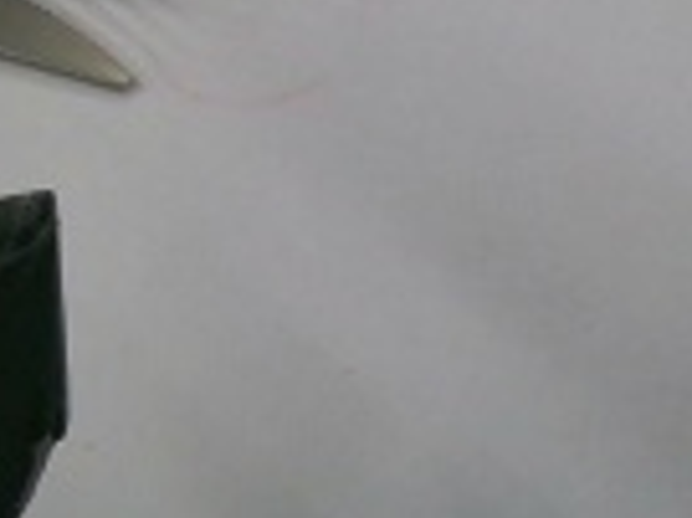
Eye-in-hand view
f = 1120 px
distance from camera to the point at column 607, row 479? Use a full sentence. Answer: The camera is separated from the point at column 607, row 479 by 14cm.
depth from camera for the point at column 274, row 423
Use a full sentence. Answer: The distance between the lens and the point at column 274, row 423 is 15cm.
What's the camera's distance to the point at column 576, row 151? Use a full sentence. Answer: The z-distance from the camera to the point at column 576, row 151 is 17cm.
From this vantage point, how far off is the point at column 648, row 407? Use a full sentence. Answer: The estimated depth of the point at column 648, row 407 from the camera is 15cm.
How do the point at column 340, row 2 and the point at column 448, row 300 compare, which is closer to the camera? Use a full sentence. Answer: Measured from the camera, the closer of the point at column 340, row 2 and the point at column 448, row 300 is the point at column 448, row 300.
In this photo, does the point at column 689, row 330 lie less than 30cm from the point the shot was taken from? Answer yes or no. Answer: yes
